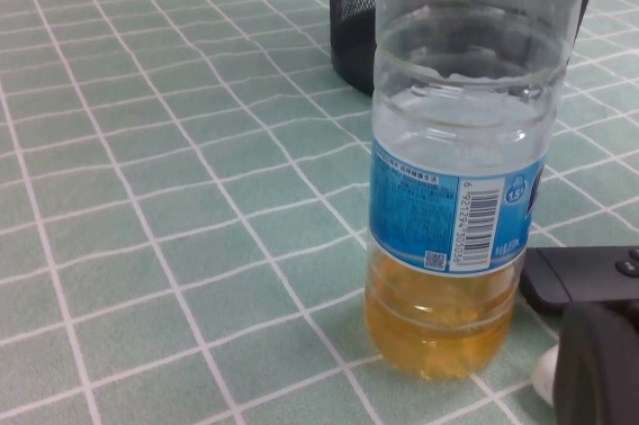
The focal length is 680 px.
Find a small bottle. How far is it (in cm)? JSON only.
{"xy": [478, 7], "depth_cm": 19.8}
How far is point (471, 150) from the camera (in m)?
0.216
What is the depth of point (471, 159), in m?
0.217
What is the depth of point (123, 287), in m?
0.320
